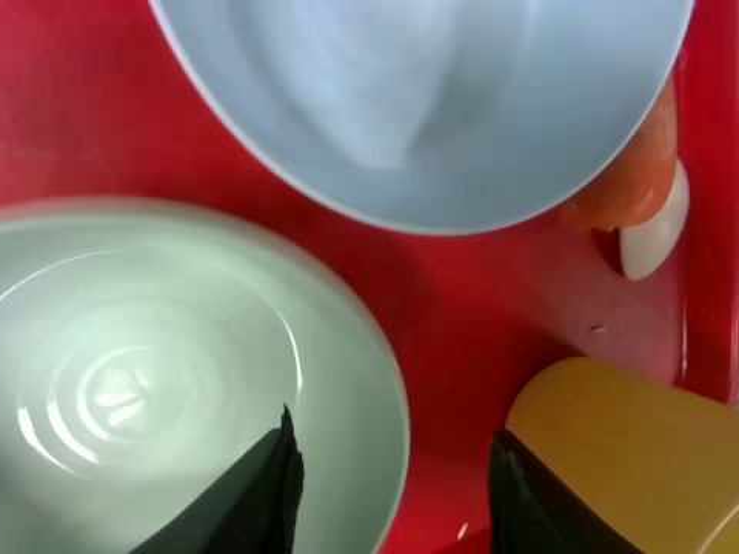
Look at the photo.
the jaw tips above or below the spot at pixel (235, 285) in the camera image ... below
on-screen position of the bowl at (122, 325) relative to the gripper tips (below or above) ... above
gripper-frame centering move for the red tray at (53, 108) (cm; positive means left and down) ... 8.1, -5.7
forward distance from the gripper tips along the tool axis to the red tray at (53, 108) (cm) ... 5.3
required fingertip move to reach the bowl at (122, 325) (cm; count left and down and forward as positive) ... 7.2, -0.2, 4.3
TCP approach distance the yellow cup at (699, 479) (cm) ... 1.4
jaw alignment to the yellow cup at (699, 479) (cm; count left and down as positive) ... -7.4, 2.3
